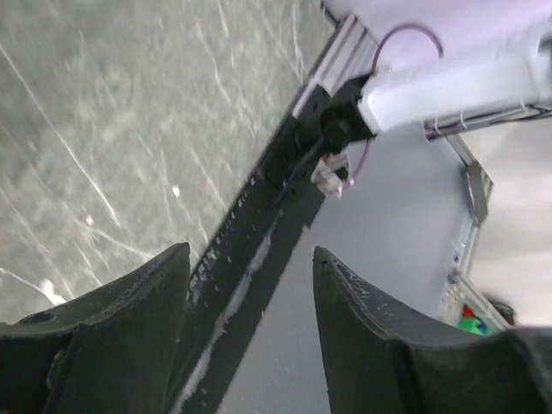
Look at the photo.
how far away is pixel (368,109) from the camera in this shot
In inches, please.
17.6 inches

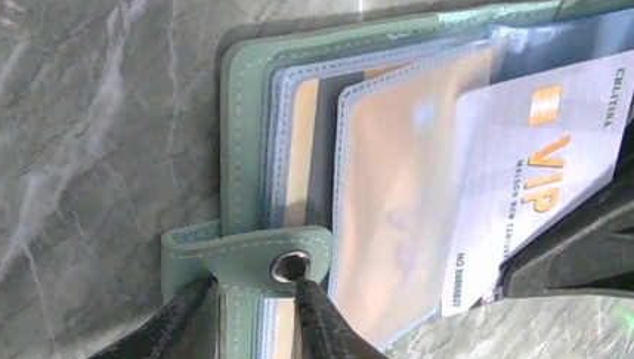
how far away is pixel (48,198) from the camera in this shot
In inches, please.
4.6 inches

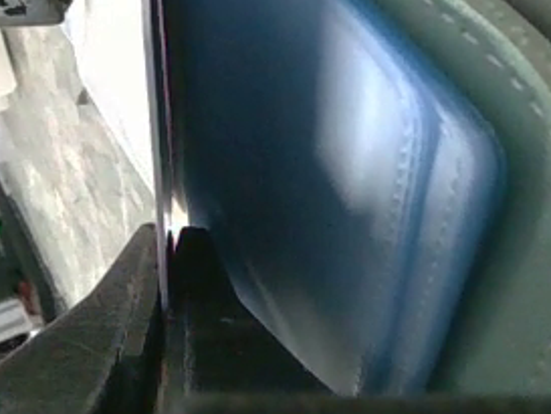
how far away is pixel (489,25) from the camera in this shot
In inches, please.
2.9 inches

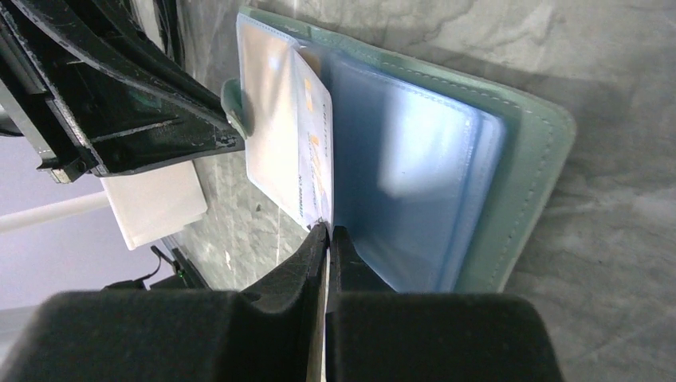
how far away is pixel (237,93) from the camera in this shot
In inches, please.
7.3 inches

